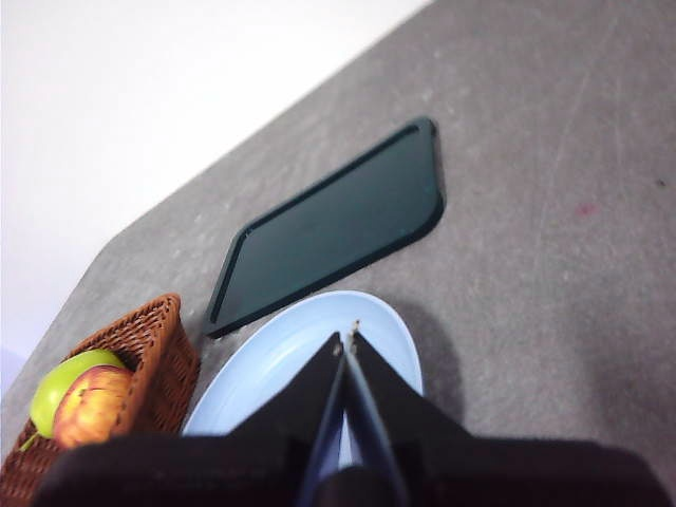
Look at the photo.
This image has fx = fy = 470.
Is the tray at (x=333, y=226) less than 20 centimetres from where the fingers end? nope
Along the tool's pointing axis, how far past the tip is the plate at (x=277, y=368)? approximately 17.9 centimetres
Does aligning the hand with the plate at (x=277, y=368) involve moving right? nope
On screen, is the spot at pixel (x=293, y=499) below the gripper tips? yep
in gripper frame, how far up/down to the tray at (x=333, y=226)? down by 6.0 centimetres
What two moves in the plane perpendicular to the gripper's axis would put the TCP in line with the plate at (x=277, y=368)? left by 4.9 centimetres, down by 12.6 centimetres
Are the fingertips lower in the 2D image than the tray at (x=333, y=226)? yep
